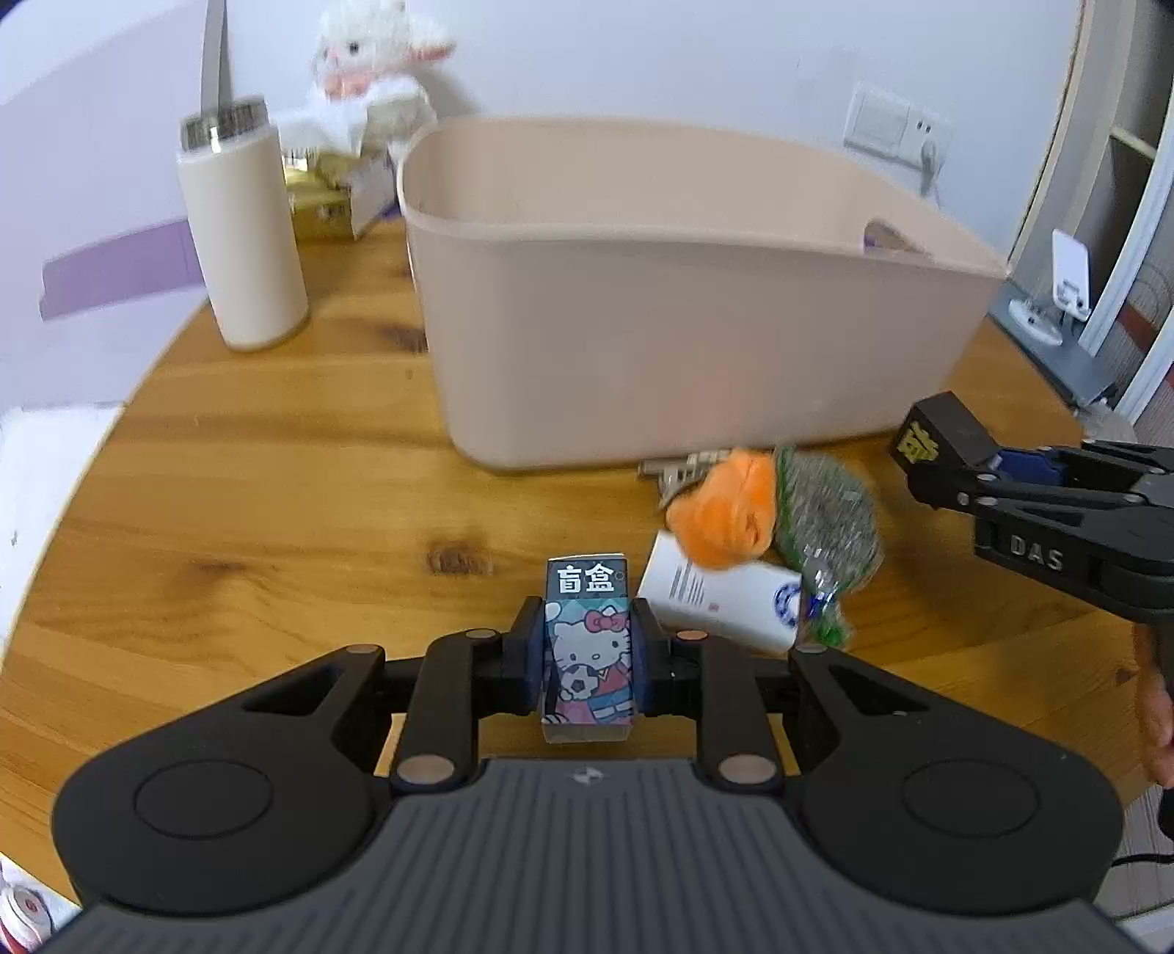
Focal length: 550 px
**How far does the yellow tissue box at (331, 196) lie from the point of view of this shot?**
It's about 37.5 cm away.

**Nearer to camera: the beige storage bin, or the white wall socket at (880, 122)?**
It looks like the beige storage bin is nearer.

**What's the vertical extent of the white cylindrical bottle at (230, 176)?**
I'd say 14.7 cm.

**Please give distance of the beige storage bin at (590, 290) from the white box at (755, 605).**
Roughly 12.2 cm in a straight line.

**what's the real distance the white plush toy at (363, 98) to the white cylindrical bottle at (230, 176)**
roughly 26.8 cm

